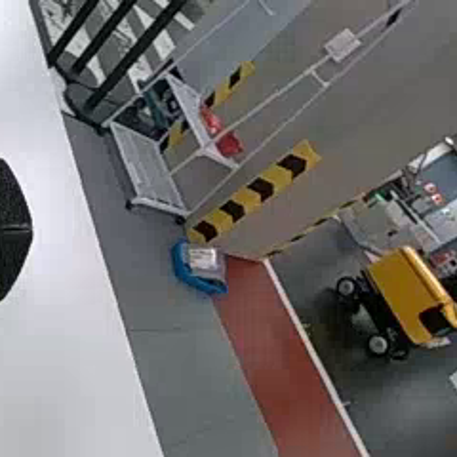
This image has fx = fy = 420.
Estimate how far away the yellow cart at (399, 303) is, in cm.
325.8
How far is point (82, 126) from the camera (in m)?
2.241
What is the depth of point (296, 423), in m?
2.059
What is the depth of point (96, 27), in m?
3.110
